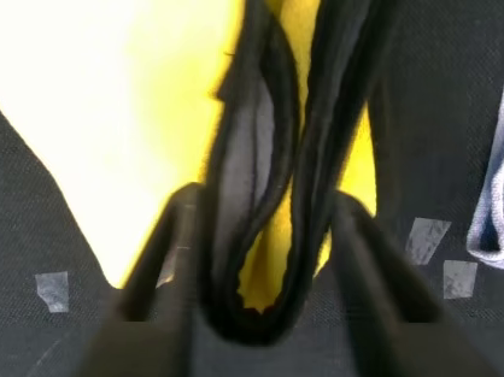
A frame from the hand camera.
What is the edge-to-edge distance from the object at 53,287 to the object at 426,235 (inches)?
7.3
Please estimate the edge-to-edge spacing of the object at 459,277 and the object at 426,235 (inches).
0.4
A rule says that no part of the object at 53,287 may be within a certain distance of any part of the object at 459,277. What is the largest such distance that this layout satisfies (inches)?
8.3
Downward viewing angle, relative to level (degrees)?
70
